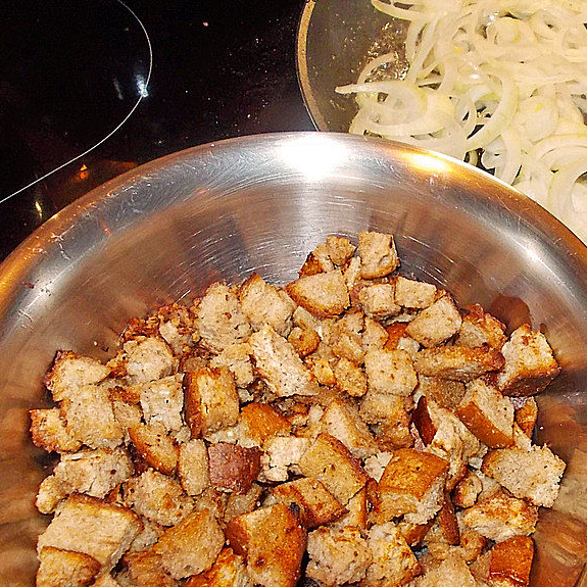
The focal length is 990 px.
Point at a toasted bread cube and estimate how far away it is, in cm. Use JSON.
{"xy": [91, 529], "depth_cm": 32.1}
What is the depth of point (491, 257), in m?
0.371
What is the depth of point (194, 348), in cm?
38.6
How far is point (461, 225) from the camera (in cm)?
37.0
